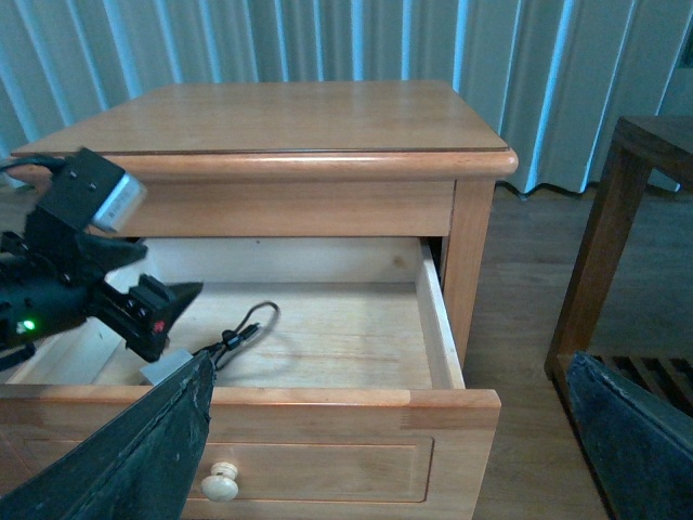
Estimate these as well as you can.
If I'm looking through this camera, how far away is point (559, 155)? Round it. 1.6 m.
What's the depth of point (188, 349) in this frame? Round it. 0.5 m.
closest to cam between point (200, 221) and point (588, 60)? Point (200, 221).
